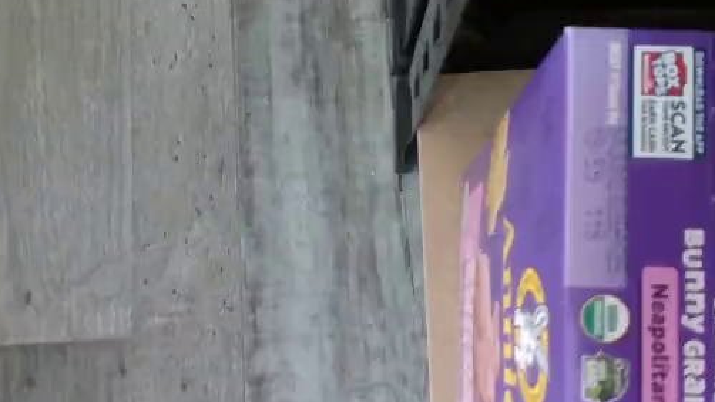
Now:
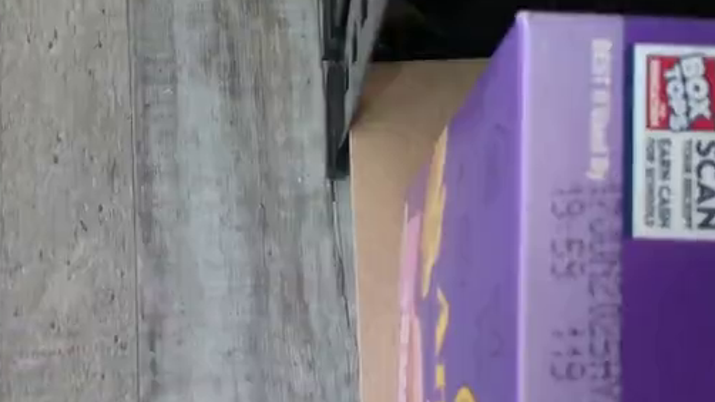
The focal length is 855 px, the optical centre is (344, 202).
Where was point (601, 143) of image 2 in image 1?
[614, 103]
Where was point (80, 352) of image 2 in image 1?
[196, 314]
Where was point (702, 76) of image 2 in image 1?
[675, 63]
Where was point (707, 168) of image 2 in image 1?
[677, 117]
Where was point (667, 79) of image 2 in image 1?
[653, 65]
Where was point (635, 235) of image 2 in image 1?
[634, 156]
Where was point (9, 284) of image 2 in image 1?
[139, 258]
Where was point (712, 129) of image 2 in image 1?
[680, 94]
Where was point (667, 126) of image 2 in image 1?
[653, 92]
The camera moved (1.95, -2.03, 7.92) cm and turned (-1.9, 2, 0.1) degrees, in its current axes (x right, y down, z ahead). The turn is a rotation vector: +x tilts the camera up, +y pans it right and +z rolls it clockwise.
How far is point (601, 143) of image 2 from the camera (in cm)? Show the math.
In image 1: (614, 103)
Lens distortion: small
Corrected for the turn = (614, 103) rotated by (1.9, -2, -0.1) degrees = (582, 75)
Shift in y = 75 - 143 = -68 px
Pixels from centre = 75 - 202 = -127 px
Depth = (focal length * move down - pixels from centre * move ahead) / shift = (855 * (-2.03) - (-127) * 7.92) / (-68) = (-1735.65 - (-1005.84)) / (-68) = -729.81 / (-68) = 10.7 cm
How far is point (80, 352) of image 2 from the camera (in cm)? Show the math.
In image 1: (196, 314)
Lens distortion: small
Corrected for the turn = (196, 314) rotated by (1.9, -2, -0.1) degrees = (166, 286)
Shift in x = 166 - 80 = 86 px
Pixels from centre = 166 - 344 = -178 px
Depth = (focal length * move right - pixels from centre * move ahead) / shift = (855 * 1.95 - (-178) * 7.92) / 86 = (1667.25 - (-1409.76)) / 86 = 3077.01 / 86 = 35.8 cm
